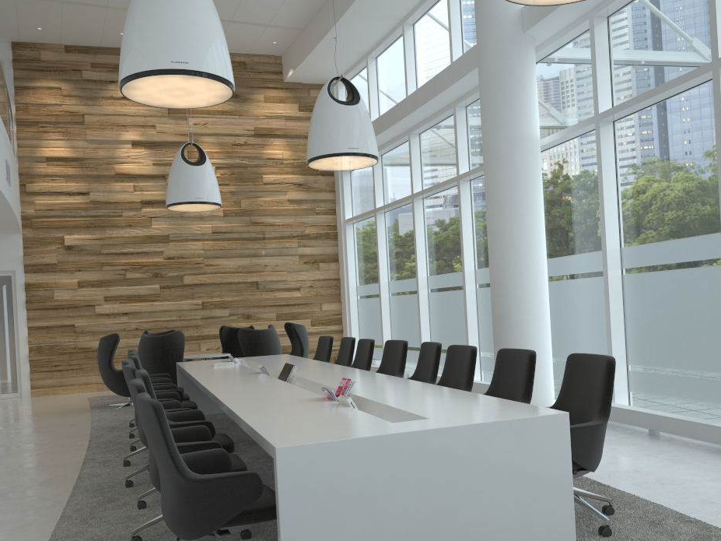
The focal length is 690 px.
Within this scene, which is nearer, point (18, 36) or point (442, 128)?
point (442, 128)

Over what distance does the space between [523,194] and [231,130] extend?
8214 millimetres

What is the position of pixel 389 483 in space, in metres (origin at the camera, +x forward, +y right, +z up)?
(3.11, 0.13, -0.97)

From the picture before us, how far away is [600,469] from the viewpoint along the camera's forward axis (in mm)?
5140

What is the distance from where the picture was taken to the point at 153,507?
4.74 metres

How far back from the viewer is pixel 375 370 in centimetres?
1288

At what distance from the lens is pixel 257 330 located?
999 centimetres

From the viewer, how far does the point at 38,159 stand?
13.3 m

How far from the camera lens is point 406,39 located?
11.9 metres

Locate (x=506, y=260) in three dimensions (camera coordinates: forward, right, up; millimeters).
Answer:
(7753, 1642, 112)

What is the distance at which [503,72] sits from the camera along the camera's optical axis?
7.83 meters

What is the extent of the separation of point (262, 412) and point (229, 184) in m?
10.7

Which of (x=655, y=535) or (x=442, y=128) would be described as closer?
(x=655, y=535)

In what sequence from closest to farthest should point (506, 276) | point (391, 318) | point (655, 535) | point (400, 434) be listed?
point (400, 434) → point (655, 535) → point (506, 276) → point (391, 318)

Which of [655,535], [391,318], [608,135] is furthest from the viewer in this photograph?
[391,318]

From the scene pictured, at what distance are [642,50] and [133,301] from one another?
1025 cm

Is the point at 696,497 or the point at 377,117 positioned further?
the point at 377,117

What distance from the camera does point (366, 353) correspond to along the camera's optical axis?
763cm

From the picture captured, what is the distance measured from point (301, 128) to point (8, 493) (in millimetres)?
10550

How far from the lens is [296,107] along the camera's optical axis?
14.8 m

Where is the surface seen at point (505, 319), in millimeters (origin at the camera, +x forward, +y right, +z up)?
(7747, 1640, -553)

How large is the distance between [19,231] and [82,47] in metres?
3.78

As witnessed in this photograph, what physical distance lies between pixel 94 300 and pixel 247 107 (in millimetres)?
4966
